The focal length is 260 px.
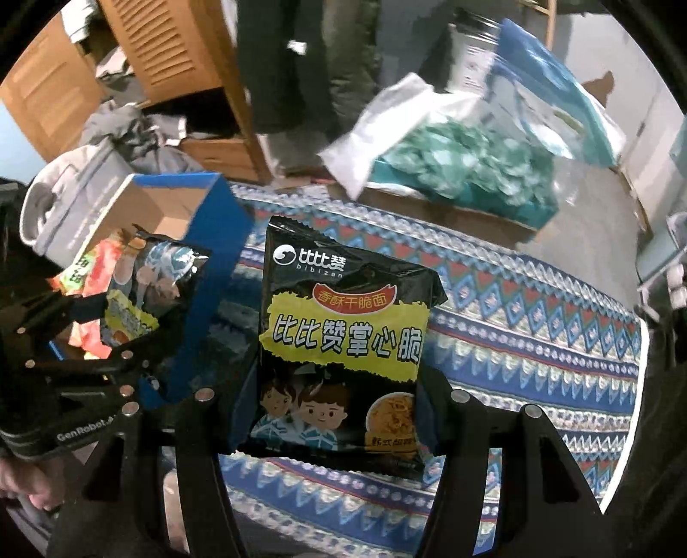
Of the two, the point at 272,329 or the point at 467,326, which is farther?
the point at 467,326

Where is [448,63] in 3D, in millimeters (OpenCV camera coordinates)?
(246, -457, 387)

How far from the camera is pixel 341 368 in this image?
0.090 meters

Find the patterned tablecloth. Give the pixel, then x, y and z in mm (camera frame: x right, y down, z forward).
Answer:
(537, 326), at (256, 61, 255)

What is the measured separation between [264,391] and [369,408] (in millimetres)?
40

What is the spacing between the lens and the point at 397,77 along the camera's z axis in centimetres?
34.3

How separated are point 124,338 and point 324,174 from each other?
747 millimetres

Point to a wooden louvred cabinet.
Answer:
(172, 56)

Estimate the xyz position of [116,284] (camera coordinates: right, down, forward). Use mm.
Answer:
(-154, 5, 142)

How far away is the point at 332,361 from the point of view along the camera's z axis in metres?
0.091

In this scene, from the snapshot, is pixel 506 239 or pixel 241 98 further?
pixel 241 98

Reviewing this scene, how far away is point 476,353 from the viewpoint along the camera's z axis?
0.264 metres

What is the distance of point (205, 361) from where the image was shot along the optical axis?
0.952ft

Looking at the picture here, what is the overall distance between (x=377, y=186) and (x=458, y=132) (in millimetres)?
168

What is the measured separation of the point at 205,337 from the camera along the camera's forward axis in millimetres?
308

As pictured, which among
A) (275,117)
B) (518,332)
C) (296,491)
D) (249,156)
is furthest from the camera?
(249,156)

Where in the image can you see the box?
(206, 241)

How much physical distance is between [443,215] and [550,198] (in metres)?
0.203

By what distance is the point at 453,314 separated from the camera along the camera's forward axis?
11.20 inches

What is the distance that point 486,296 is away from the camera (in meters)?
0.281
